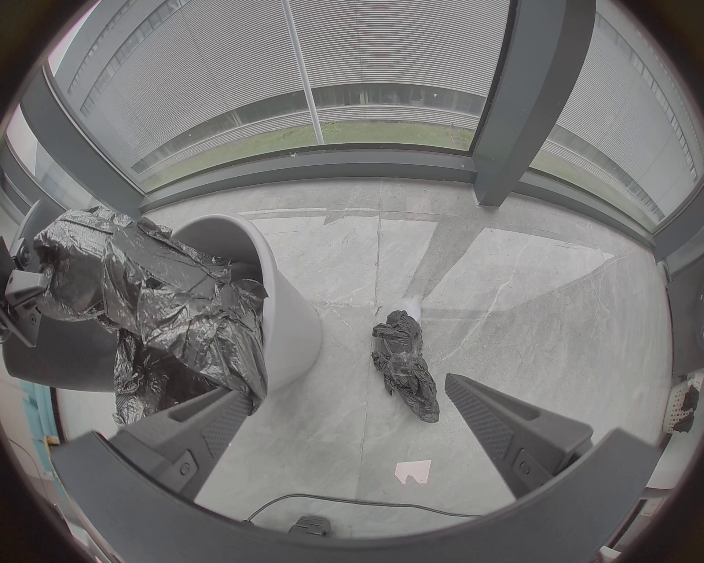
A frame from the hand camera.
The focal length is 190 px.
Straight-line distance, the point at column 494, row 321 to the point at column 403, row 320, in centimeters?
22.2 cm
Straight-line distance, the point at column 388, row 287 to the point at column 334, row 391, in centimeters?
22.1 cm
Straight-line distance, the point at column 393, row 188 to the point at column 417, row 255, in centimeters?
19.8 cm
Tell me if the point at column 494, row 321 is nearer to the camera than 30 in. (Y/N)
Y
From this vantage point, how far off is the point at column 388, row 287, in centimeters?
37.5 cm
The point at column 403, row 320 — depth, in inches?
10.5 in
